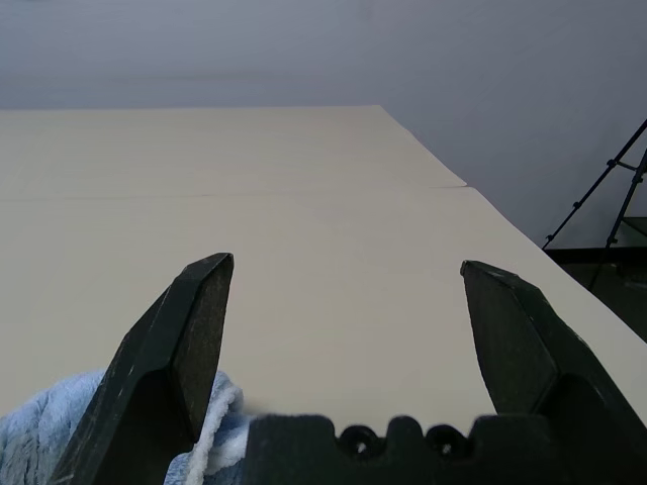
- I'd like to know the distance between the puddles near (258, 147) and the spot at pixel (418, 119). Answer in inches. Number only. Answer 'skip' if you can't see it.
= skip
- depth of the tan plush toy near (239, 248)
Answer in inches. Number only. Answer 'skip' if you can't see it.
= skip
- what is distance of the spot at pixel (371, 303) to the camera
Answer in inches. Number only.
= 10.9
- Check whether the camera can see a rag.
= Yes
